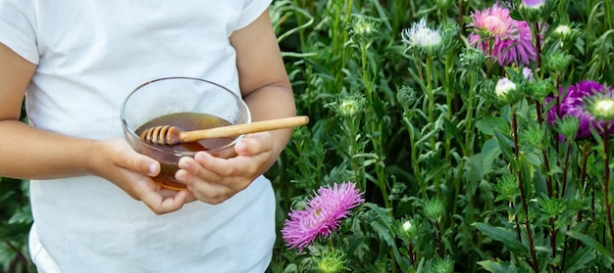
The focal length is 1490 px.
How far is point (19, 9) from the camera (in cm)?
137.1
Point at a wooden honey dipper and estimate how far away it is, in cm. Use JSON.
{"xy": [217, 131], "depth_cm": 131.4}
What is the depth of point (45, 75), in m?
1.442
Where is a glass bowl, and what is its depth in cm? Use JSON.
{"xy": [181, 115], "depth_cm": 141.1}
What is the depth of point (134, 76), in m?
1.457
